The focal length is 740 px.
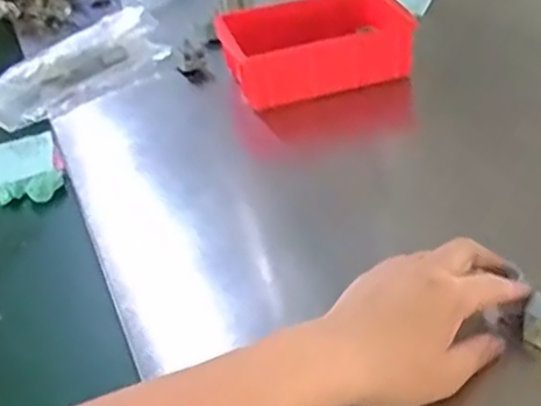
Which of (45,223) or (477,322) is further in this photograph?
(45,223)

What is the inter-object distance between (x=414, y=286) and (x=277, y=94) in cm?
38.7

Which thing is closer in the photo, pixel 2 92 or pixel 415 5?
pixel 2 92

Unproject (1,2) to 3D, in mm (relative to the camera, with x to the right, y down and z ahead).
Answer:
(-379, -284, 1096)

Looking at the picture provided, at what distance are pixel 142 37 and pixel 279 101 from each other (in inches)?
9.94

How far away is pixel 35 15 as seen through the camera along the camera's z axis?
1102mm

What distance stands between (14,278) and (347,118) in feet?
1.218

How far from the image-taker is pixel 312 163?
0.796 m

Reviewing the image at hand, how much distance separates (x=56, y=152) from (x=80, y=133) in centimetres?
3.4

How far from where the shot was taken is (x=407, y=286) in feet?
1.436

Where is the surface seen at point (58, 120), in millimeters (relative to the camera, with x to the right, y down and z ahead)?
(-230, -90, 836)

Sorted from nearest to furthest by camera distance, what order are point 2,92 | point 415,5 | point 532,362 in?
point 532,362 < point 2,92 < point 415,5

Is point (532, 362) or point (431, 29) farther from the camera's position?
point (431, 29)

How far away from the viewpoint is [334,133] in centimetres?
79.8

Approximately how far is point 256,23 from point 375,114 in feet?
0.557

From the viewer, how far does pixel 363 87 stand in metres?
0.801

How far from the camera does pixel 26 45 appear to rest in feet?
3.702

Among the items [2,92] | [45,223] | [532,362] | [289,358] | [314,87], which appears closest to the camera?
[289,358]

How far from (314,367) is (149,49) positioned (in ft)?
2.093

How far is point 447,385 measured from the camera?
0.424 meters

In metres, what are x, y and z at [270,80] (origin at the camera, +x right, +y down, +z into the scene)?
(0.001, -0.127, 0.768)

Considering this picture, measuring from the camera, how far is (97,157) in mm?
737

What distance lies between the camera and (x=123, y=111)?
0.840 meters
